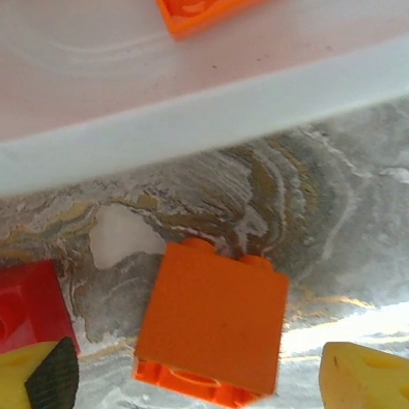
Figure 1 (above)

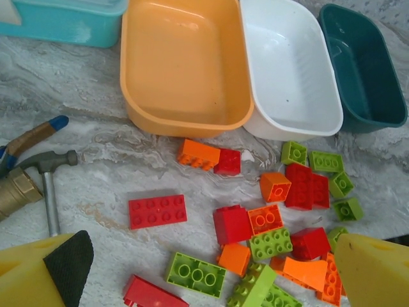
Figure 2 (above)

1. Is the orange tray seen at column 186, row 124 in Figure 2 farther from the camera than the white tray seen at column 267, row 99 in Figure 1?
yes
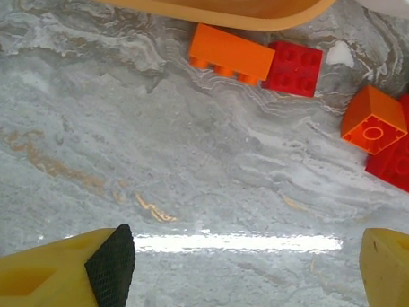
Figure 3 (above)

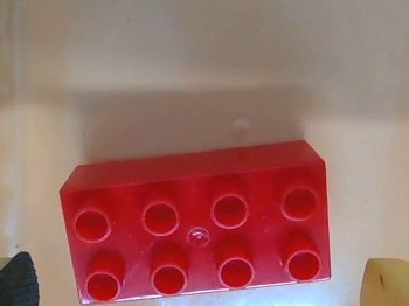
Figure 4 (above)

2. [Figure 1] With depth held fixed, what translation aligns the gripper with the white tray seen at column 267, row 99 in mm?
right 8 millimetres / up 64 millimetres
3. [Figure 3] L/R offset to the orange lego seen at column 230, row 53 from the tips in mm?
left 8 millimetres
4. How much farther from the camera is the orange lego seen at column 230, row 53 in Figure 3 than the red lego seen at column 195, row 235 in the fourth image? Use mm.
90 millimetres
